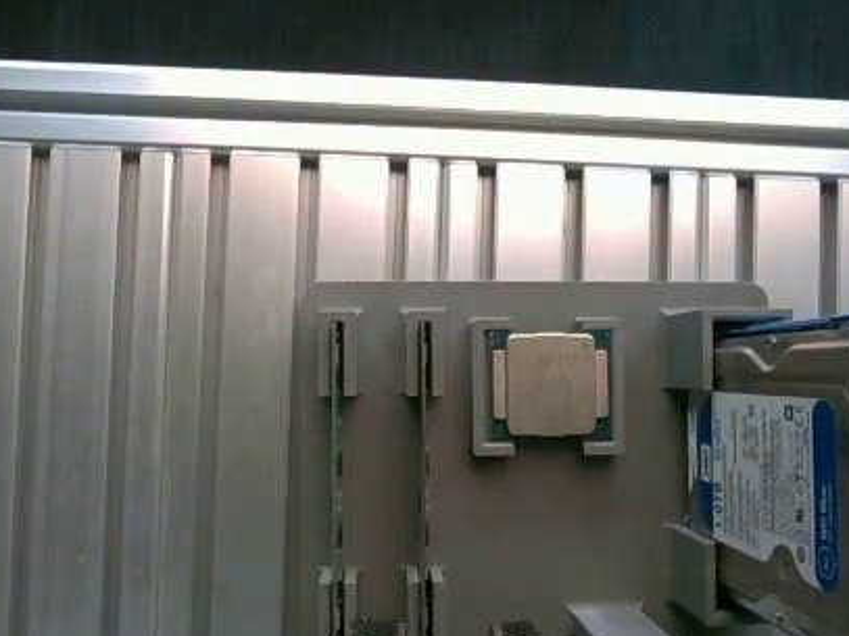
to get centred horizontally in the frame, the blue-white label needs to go left.
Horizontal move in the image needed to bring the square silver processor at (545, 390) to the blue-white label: right.
